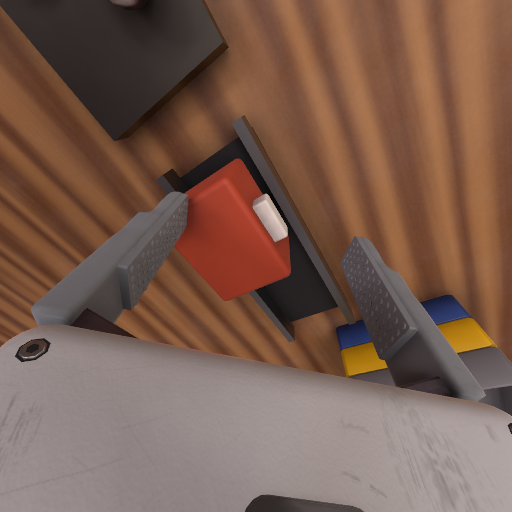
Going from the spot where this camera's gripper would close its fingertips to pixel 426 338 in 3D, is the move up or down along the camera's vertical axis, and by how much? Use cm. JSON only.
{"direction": "down", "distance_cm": 4.5}

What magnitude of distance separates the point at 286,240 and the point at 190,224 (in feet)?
0.261

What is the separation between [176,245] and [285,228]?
7.4 cm

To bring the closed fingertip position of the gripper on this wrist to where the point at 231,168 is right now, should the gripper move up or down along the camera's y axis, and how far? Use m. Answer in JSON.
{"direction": "up", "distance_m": 0.039}

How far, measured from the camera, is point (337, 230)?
23.6 cm

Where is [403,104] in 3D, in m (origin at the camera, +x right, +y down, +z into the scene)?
(0.110, -0.113, 0.173)

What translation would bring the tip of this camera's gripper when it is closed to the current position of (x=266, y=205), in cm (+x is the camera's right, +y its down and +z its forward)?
(-0.2, -1.6, -0.2)

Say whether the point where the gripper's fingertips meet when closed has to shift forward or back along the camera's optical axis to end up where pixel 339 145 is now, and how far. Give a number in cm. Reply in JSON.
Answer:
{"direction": "forward", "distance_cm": 4.7}

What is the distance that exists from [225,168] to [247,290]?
87 millimetres

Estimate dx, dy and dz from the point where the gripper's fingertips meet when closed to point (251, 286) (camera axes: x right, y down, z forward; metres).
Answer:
(-0.012, 0.038, 0.025)

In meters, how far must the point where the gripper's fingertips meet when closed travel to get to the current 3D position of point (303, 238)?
0.076

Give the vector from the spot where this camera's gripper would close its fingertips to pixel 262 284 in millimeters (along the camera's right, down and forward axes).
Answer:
(-4, 36, 23)

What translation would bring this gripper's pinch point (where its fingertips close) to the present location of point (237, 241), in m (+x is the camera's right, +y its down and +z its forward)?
(-0.020, 0.006, 0.004)

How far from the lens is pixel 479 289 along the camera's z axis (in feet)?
0.857

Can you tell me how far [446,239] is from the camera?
23.1 centimetres

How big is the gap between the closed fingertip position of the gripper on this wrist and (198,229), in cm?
4.5

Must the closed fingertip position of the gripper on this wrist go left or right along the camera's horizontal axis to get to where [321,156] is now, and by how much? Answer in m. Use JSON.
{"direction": "right", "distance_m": 0.047}

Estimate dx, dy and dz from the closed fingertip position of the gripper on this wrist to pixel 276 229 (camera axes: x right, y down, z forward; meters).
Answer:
(0.005, -0.002, 0.007)

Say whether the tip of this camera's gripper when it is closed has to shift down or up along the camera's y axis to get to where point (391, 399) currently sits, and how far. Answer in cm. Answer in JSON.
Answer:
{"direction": "down", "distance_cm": 4.5}

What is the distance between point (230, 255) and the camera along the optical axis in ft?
0.512
